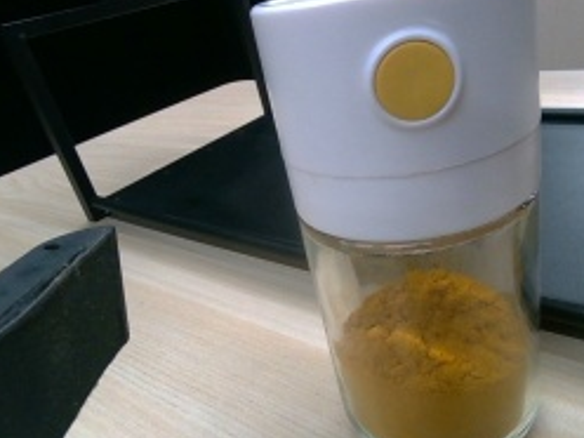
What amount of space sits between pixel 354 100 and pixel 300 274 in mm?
180

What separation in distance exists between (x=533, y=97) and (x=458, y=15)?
31 mm

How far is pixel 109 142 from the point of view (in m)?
0.58

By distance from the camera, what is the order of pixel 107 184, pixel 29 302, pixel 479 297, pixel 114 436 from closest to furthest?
pixel 29 302 → pixel 479 297 → pixel 114 436 → pixel 107 184

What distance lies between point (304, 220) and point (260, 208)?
20.8 cm

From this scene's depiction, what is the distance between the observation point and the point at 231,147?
464mm

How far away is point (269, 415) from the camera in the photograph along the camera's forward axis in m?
0.19

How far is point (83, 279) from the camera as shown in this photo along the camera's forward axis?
0.08 meters

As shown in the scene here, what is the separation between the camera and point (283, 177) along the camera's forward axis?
375 mm

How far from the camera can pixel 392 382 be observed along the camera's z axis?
0.14m

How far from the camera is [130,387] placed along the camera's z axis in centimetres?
22.4

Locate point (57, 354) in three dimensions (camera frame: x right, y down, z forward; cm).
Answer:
(-3.3, 1.9, 7.4)

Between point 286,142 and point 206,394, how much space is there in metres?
0.13

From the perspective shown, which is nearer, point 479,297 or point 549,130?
point 479,297

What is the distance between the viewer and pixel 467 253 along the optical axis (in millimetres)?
116

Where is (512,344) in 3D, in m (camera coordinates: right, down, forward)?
(0.059, 0.034, 0.134)

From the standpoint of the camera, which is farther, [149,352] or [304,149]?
[149,352]

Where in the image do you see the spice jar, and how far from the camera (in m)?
(425, 217), 0.111 m
